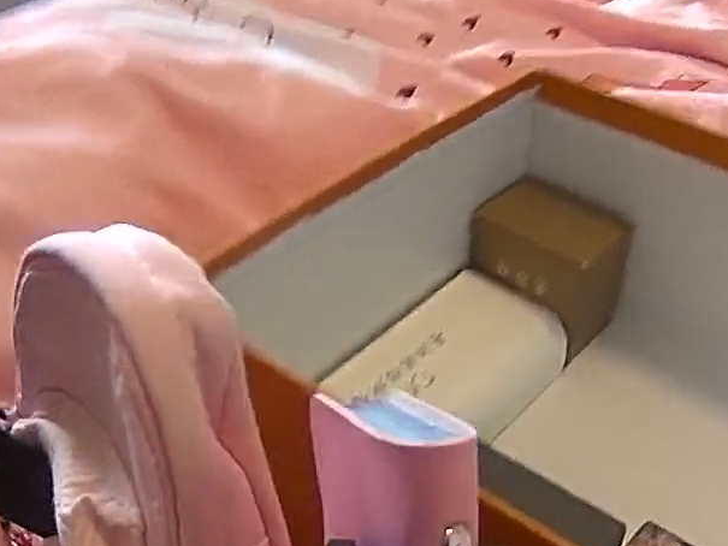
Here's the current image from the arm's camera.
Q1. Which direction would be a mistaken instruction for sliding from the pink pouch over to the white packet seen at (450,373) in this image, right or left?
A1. Left

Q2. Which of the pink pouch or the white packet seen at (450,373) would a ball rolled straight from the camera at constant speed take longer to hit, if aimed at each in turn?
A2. The white packet

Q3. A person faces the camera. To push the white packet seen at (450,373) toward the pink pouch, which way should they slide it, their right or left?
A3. Right

